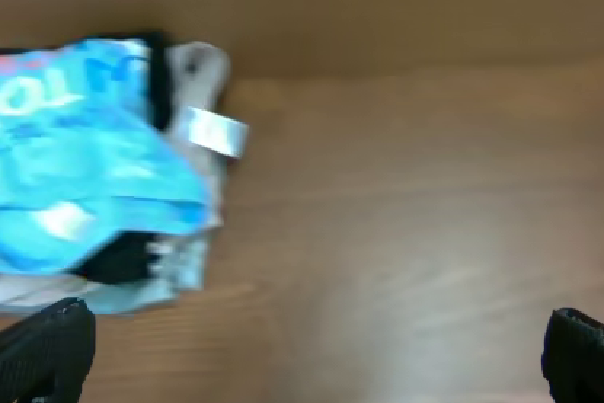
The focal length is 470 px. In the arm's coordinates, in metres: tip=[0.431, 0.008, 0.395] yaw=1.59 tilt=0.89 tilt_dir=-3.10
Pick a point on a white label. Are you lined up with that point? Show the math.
White label: at (211, 127)
Where the gripper would land if lowered straight down: (330, 368)
Error right in the picture ~ -0.123 m
Error up in the picture ~ 0.225 m
Picture right, in the arm's axes = (cos(yaw), sin(yaw)) = (cos(1.59), sin(1.59)) = (-0.019, 1.000)
Picture up, in the arm's axes = (-sin(yaw), cos(yaw)) = (-1.000, -0.019)
Move = error right * picture right + error up * picture up = -0.123 * (-0.019, 1.000) + 0.225 * (-1.000, -0.019) = (-0.223, -0.127) m
New position = tip + move = (0.431, 0.008) + (-0.223, -0.127) = (0.208, -0.119) m
Length of the move = sqrt((-0.223)**2 + (-0.127)**2) = 0.257 m
Lined up (within 0.02 m)? 0.257 >= 0.02, so no
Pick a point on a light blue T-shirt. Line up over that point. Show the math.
Light blue T-shirt: at (58, 165)
Where the gripper would land if lowered straight down: (330, 368)
Error right in the picture ~ -0.228 m
Error up in the picture ~ 0.151 m
Picture right, in the arm's axes = (cos(yaw), sin(yaw)) = (cos(1.59), sin(1.59)) = (-0.019, 1.000)
Picture up, in the arm's axes = (-sin(yaw), cos(yaw)) = (-1.000, -0.019)
Move = error right * picture right + error up * picture up = -0.228 * (-0.019, 1.000) + 0.151 * (-1.000, -0.019) = (-0.147, -0.231) m
New position = tip + move = (0.431, 0.008) + (-0.147, -0.231) = (0.284, -0.223) m
Length of the move = sqrt((-0.147)**2 + (-0.231)**2) = 0.274 m
Lined up already (within 0.02 m)? 0.274 >= 0.02, so no
